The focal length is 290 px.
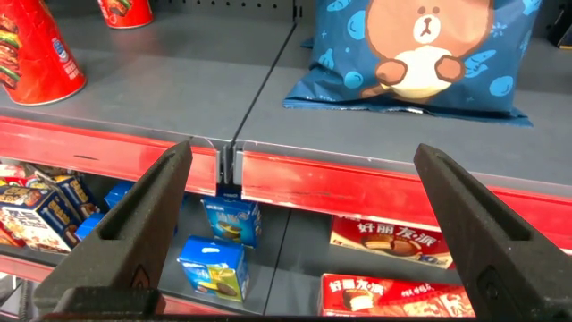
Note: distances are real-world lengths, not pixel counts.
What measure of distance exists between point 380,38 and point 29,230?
27.05 inches

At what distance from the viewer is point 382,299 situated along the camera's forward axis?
0.46 meters

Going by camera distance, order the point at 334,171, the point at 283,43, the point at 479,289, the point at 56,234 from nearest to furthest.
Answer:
the point at 479,289
the point at 334,171
the point at 283,43
the point at 56,234

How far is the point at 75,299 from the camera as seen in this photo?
2.27 inches

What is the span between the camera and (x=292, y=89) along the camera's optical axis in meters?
0.29

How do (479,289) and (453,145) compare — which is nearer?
(479,289)

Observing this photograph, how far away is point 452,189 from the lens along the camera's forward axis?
0.316ft

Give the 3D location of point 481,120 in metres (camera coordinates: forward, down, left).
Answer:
(0.263, -0.037, -0.178)

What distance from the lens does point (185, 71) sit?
33.3 centimetres

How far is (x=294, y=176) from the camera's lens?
9.47 inches

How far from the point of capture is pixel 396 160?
226 millimetres

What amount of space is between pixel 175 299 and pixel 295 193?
0.43 meters

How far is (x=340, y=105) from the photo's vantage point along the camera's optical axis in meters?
0.28

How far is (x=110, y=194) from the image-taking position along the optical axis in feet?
1.84

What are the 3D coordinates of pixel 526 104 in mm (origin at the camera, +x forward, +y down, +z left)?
(285, -56, -238)

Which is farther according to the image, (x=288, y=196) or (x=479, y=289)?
(x=288, y=196)

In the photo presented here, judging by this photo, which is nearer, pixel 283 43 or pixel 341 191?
pixel 341 191

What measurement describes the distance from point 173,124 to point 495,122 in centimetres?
28.7

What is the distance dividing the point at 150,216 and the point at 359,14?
0.750ft

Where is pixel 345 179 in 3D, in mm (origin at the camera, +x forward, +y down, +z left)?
(233, 14, -48)

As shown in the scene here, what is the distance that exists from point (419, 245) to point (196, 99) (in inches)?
19.22

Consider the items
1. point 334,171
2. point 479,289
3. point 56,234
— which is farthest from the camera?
point 56,234

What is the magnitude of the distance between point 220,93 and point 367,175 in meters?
0.17
